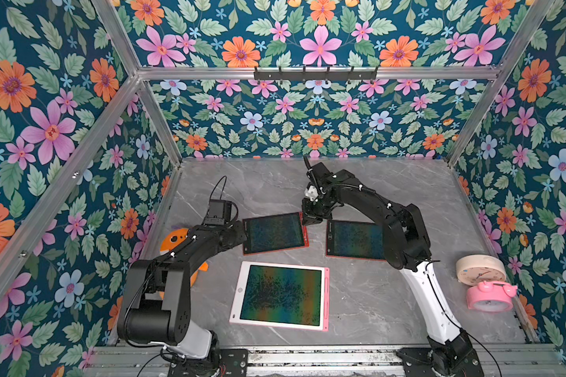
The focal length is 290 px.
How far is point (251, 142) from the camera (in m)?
1.199
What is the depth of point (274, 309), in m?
0.843
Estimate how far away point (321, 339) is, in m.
0.801
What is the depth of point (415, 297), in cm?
66.8
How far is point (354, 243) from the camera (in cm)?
97.7
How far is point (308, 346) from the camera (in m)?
0.783
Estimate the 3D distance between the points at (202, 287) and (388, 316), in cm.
56.8
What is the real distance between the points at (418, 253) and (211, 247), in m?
0.467
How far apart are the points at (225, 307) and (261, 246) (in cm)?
21.8
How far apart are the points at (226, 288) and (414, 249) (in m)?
0.575
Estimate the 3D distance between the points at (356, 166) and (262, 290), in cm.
63.8
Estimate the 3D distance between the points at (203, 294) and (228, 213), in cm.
28.7
